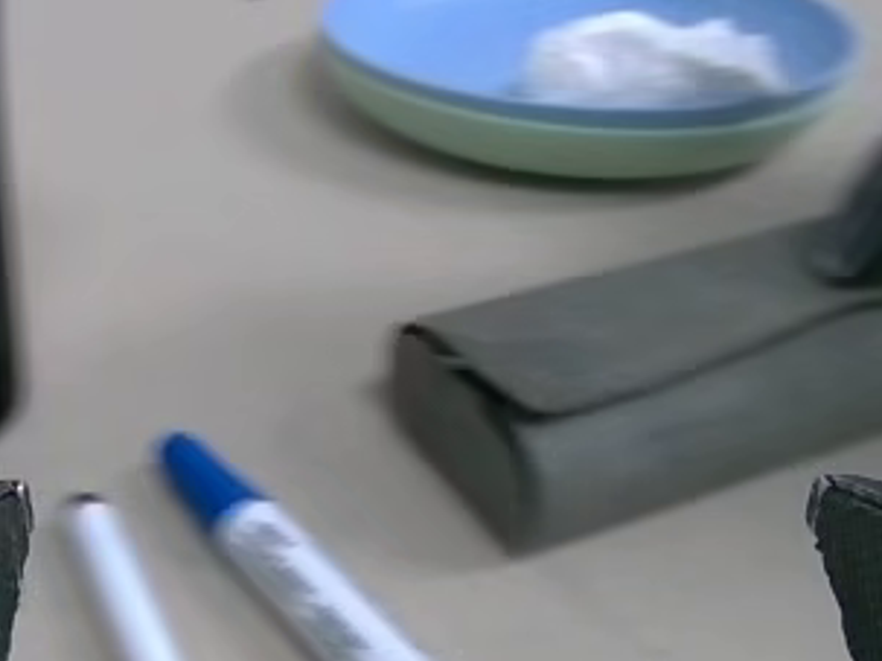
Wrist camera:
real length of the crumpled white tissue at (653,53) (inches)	3.1
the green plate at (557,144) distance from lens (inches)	13.8
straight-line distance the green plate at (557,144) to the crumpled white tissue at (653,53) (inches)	1.8
